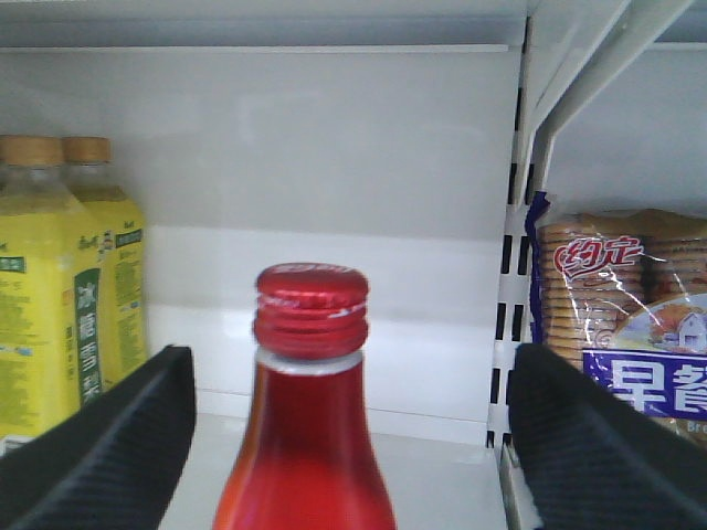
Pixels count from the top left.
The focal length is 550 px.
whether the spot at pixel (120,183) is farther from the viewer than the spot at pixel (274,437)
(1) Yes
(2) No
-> 1
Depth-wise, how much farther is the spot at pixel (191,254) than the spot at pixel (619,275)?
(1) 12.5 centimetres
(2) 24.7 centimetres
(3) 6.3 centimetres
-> 1
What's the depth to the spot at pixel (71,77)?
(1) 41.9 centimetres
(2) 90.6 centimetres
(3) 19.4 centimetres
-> 1
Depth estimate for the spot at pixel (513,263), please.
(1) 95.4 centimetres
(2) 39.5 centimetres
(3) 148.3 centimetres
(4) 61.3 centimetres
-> 2
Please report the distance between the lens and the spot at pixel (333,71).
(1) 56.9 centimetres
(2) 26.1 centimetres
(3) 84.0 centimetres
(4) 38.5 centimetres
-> 4
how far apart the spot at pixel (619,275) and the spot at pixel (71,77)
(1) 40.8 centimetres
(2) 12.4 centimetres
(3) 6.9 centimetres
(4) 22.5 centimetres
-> 1
